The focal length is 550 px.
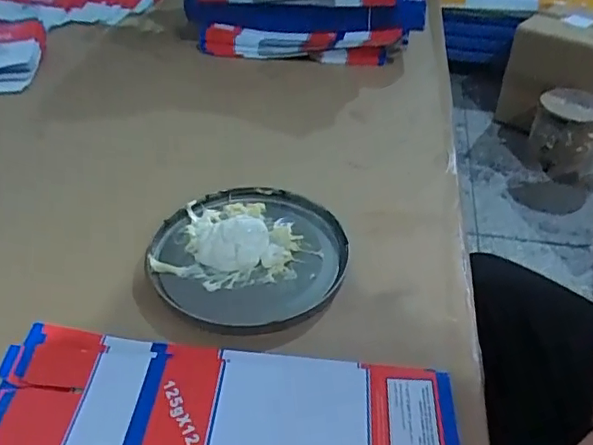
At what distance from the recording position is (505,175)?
187.7 centimetres

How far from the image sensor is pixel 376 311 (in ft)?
1.430

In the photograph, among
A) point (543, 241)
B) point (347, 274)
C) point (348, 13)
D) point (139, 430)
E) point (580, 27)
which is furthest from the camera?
point (580, 27)

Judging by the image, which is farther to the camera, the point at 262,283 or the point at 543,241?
the point at 543,241

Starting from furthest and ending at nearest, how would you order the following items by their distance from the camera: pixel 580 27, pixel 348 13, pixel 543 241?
pixel 580 27 > pixel 543 241 > pixel 348 13

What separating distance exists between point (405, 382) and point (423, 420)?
28 mm

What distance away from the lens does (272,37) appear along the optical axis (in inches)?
30.24

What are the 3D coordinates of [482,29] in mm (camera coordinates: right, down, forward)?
(714, -744, 2106)

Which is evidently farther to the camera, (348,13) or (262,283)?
(348,13)

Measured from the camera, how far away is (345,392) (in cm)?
36.3

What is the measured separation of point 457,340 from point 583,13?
6.393 ft

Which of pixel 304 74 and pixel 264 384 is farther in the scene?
pixel 304 74

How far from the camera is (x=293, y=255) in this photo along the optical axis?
1.557ft

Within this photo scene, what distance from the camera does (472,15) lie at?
210.1 cm

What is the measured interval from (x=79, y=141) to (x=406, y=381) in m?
0.481

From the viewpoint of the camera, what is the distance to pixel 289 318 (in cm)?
41.6

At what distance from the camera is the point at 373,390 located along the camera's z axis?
36.3 centimetres

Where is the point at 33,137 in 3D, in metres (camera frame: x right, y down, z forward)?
(-0.302, -0.097, 0.629)

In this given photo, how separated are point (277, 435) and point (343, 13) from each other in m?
0.593

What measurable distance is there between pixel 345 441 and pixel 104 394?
0.160m

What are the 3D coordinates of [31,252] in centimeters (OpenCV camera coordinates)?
(-34.7, 3.9, 71.8)

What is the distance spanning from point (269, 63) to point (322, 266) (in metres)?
0.430

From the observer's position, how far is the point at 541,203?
70.10 inches
